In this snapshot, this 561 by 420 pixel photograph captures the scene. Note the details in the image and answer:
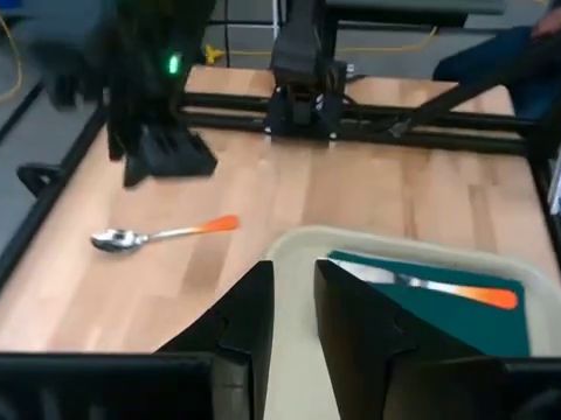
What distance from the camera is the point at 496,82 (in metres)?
0.527

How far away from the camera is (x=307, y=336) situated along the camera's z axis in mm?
448

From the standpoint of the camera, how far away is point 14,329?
1.495 ft

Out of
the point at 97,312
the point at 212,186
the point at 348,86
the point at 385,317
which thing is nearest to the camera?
the point at 385,317

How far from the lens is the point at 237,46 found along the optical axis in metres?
2.353

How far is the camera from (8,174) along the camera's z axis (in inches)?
70.08

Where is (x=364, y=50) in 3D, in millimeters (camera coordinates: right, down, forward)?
(456, -879, 2119)

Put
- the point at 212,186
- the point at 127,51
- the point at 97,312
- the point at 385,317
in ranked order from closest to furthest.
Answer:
the point at 385,317
the point at 127,51
the point at 97,312
the point at 212,186

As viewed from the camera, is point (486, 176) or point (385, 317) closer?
point (385, 317)

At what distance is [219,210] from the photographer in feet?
1.855

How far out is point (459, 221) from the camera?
55.1 centimetres

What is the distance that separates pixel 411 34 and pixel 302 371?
2.246 m

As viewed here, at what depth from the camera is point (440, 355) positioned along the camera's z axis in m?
0.058

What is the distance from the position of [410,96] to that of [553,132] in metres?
0.227

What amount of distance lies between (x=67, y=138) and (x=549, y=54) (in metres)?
2.064

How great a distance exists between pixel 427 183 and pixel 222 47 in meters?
2.076

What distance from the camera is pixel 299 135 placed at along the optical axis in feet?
2.086

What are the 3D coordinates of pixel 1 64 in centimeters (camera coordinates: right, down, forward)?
(-181.6, -94.9, 233.1)

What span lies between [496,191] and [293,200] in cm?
30.1

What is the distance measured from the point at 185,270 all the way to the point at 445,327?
33.0 centimetres

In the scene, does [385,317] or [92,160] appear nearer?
[385,317]

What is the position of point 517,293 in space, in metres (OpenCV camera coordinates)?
(0.286, 0.101, 0.473)
